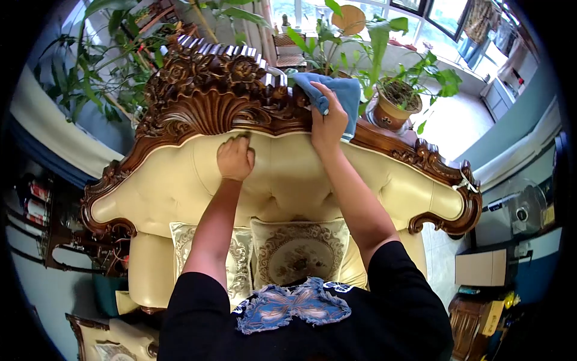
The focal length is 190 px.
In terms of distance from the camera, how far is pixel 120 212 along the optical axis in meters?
0.744

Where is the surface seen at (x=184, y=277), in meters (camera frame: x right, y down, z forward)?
(-0.168, 0.165, 0.243)

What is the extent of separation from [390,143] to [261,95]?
43.4cm

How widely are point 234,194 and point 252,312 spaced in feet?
0.915

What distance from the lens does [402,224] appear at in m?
0.692

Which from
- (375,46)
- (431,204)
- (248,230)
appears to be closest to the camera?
(375,46)

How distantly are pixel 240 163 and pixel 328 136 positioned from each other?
0.220m

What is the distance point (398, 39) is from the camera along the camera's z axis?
4.731ft

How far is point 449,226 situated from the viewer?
0.485 metres

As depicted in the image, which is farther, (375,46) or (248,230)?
(248,230)

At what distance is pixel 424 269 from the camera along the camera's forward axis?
58.6 centimetres

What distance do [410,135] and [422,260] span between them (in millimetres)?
593

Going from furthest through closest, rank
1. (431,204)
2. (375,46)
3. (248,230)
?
(248,230)
(431,204)
(375,46)

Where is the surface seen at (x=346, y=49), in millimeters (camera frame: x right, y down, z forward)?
(228, -484, 541)

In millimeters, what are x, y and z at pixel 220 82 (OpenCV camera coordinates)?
(-133, -199, 327)

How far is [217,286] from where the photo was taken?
10.23 inches

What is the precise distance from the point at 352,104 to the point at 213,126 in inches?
13.49

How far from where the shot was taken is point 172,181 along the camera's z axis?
56.4 cm

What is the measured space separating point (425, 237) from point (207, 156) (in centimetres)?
178.7

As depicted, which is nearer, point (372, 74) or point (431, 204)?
point (372, 74)

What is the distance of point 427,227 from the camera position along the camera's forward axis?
1285 millimetres

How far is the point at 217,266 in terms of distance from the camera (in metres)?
0.287
